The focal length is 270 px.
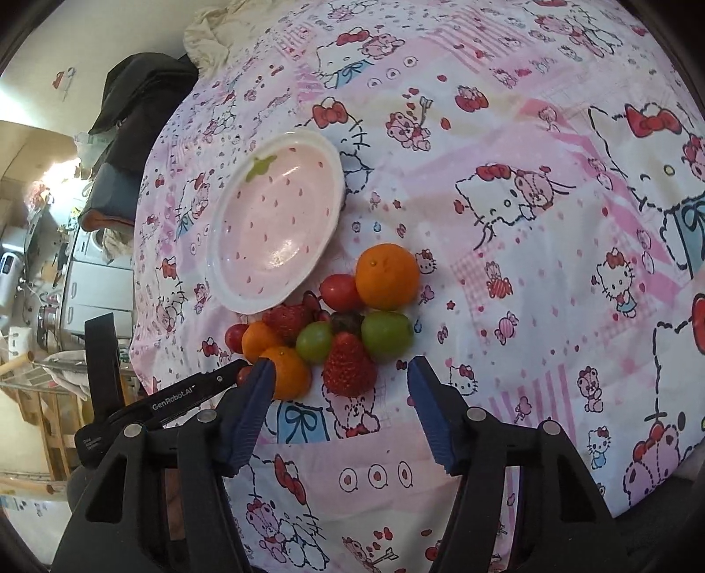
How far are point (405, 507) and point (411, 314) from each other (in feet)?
0.426

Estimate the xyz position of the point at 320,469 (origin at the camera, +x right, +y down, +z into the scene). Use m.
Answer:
(-0.016, 0.133, 0.174)

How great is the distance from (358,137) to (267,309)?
0.177m

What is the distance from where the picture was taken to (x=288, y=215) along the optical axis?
0.889ft

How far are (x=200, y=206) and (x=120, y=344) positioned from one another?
2.408m

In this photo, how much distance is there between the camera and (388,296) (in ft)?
0.541

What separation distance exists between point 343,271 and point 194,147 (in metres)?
0.454

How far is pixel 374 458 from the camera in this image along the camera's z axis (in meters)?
0.158

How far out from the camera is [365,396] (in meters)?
0.179

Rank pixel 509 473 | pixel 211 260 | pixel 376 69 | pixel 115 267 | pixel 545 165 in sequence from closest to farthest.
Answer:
pixel 509 473, pixel 545 165, pixel 376 69, pixel 211 260, pixel 115 267

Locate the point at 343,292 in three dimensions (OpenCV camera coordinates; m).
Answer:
(0.002, 0.000, 0.193)

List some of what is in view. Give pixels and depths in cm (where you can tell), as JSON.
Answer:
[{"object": "orange", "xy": [287, 373], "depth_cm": 19.1}, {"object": "dark bag", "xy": [131, 97]}, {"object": "pink strawberry-pattern plate", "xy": [229, 287], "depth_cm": 28.2}]

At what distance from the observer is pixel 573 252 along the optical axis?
0.360 feet

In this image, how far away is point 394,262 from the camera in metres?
0.163

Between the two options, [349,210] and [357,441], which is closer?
[357,441]

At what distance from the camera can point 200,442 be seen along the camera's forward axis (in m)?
0.061

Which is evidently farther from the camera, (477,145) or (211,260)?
(211,260)

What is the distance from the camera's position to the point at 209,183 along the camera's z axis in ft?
1.160
